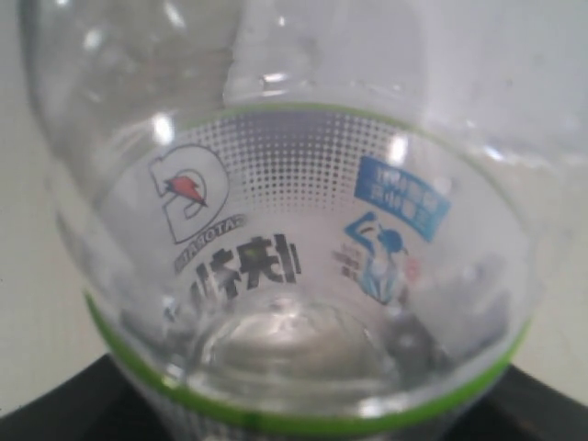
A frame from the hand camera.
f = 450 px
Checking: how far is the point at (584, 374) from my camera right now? 7.8 inches
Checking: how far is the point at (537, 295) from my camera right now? 8.6 inches
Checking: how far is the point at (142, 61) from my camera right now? 11.8 inches
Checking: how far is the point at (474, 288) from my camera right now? 9.0 inches
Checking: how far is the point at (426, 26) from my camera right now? 12.0 inches
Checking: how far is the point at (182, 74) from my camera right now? 11.5 inches
